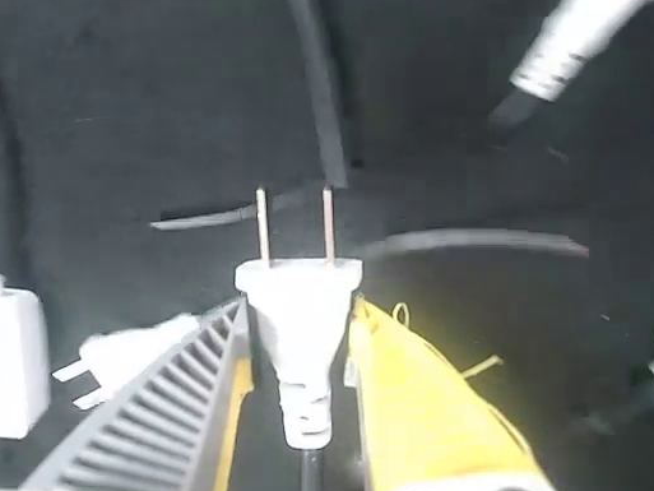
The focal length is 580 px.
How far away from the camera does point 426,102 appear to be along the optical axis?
0.182 meters

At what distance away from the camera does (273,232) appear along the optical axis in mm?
196

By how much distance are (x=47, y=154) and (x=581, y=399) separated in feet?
0.660

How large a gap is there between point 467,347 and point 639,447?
72 millimetres

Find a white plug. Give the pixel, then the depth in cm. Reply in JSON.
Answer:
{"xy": [297, 330], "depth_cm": 12.7}

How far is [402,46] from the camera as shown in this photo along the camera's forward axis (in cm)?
17.8

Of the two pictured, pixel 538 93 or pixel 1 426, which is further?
pixel 1 426

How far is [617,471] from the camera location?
8.30 inches

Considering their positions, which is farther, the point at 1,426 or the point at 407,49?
the point at 1,426

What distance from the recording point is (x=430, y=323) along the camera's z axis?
0.658ft

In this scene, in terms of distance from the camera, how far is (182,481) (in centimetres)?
8.0

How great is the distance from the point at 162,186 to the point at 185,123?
0.90 inches

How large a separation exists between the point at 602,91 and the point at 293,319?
0.123 meters

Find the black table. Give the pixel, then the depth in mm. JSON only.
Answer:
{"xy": [129, 87], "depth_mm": 187}

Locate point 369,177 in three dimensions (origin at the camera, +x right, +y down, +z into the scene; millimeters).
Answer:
(14, -22, 189)

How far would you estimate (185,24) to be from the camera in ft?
0.592

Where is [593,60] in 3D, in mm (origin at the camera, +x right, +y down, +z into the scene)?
(81, -56, 176)

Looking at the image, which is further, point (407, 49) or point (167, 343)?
point (167, 343)

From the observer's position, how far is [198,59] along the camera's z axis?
0.183 metres
